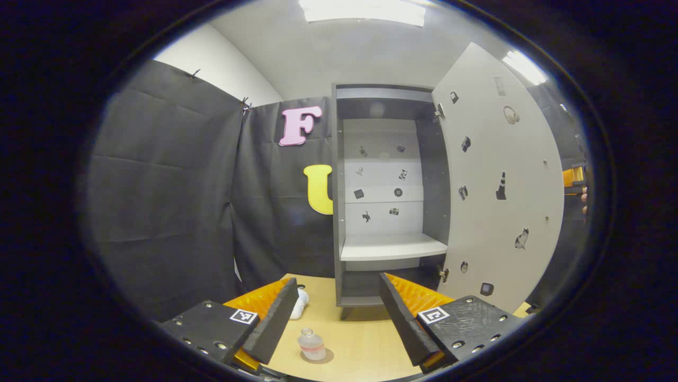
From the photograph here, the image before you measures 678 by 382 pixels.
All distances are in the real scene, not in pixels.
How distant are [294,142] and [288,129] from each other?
0.126 metres

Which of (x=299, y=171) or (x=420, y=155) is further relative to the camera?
(x=299, y=171)

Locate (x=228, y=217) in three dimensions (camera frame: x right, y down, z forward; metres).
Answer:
(-0.693, 0.169, 0.903)

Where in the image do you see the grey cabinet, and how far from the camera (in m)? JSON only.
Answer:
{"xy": [389, 246], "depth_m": 0.552}

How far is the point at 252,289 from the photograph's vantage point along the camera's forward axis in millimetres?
902

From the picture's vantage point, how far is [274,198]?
0.966 metres

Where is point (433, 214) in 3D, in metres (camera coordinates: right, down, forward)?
(0.390, 0.098, 0.613)

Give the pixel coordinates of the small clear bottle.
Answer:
(311, 345)

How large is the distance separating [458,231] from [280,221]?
2.927 feet

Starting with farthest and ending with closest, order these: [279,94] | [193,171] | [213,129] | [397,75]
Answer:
[279,94], [397,75], [213,129], [193,171]

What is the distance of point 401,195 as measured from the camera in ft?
2.450

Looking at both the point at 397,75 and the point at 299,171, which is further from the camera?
the point at 397,75

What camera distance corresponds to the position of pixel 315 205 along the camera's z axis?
943mm

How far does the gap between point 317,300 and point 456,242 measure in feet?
2.194

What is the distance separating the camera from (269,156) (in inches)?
39.71

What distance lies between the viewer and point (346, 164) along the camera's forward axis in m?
0.788

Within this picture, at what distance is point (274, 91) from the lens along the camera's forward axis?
215.2 centimetres

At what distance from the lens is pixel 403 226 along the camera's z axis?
0.739 m

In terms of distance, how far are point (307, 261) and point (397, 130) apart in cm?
97.4
